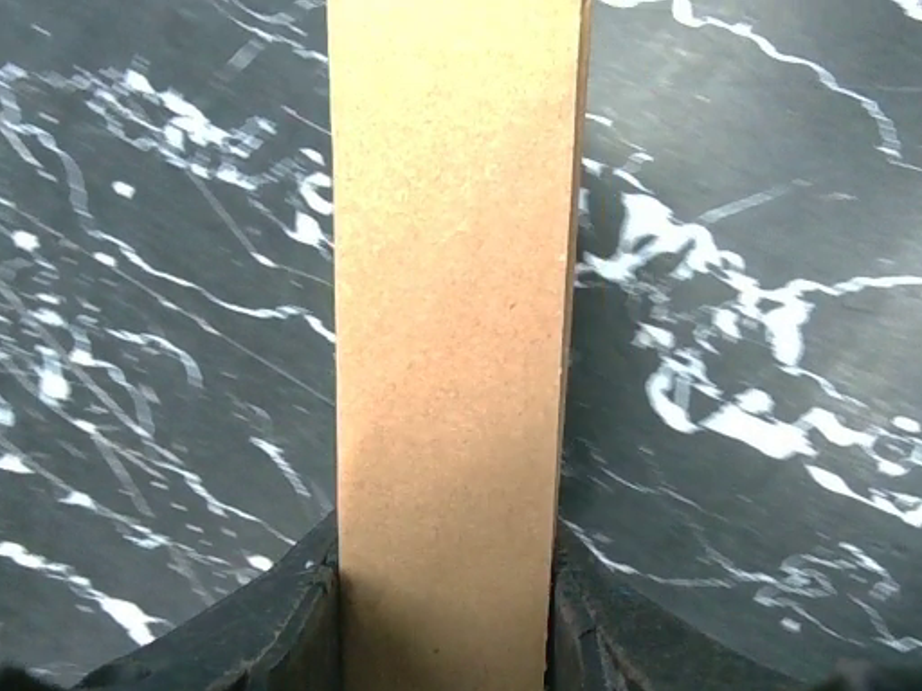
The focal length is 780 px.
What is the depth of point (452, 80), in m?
0.093
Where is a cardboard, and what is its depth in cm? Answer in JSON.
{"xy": [452, 63], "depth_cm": 9.2}
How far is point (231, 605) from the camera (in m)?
0.096
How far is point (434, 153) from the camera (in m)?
0.095
